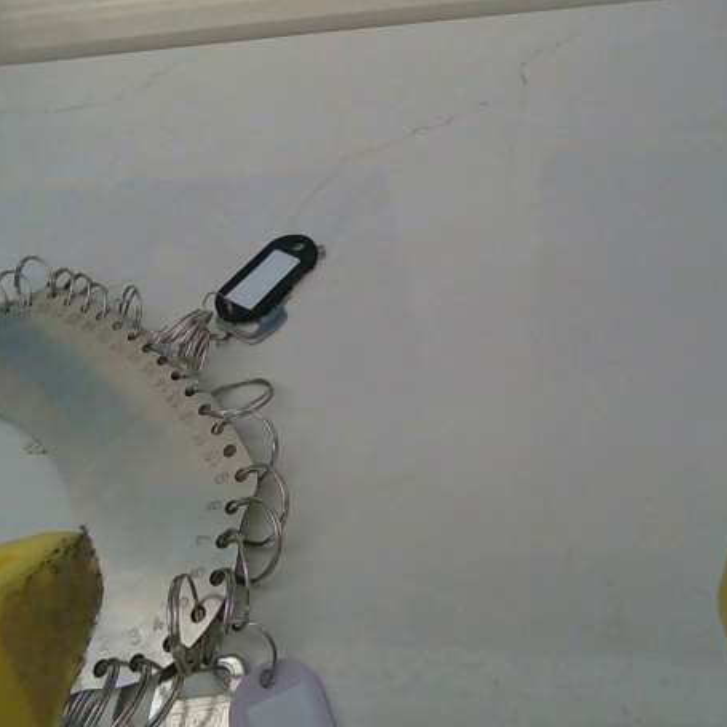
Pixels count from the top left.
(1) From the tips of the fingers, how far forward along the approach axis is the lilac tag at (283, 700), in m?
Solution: 0.024 m
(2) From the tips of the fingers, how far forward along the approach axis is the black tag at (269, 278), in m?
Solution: 0.154 m
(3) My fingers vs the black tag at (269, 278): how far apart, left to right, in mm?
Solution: left by 52 mm
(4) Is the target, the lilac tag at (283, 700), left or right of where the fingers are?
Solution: left
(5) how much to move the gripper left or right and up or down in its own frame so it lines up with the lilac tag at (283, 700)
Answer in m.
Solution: left by 0.029 m and down by 0.069 m
